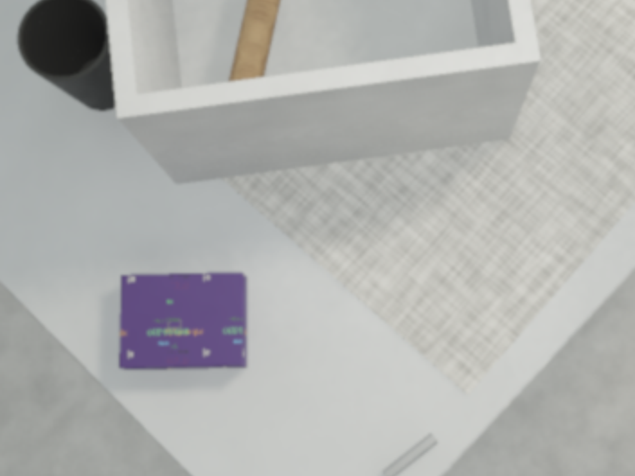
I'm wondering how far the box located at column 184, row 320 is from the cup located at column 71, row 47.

0.226 m

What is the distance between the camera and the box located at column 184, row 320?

0.751 m

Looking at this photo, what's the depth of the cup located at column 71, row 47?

0.788 m

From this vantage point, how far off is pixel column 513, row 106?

0.704 m

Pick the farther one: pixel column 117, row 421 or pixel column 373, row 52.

Pixel column 117, row 421

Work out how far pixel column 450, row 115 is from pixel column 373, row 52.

0.123 m

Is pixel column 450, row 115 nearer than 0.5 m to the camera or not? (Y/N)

N

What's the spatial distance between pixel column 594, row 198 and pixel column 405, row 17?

0.205 m

